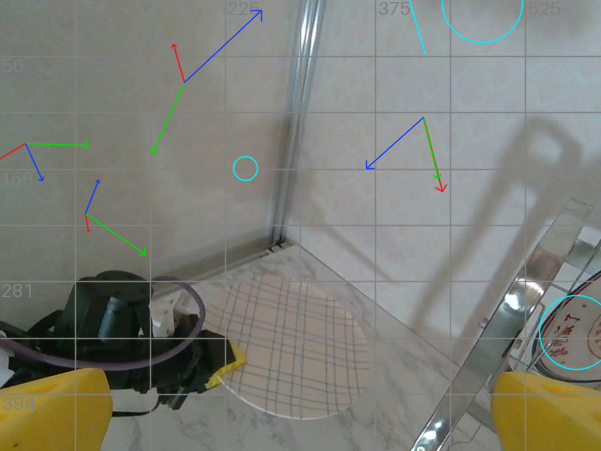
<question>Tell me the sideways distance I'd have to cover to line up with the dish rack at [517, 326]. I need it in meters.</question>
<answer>right 0.149 metres</answer>
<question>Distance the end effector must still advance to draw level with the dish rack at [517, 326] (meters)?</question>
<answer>0.150 metres</answer>
